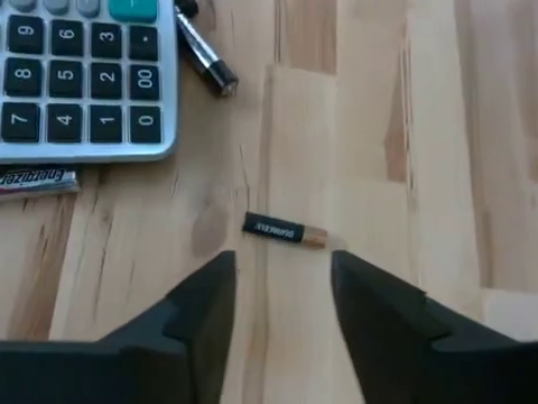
Lateral offset direction of the red-and-black battery at (16,182) relative to the TCP: left or right?

left

What vertical jog, in the tool frame, puts the fingertips in line with the red-and-black battery at (16,182)? No need to be exact.

1 centimetre up

How far should I advance the hand so its fingertips are level with the red-and-black battery at (16,182)? No need to be exact.

6 centimetres

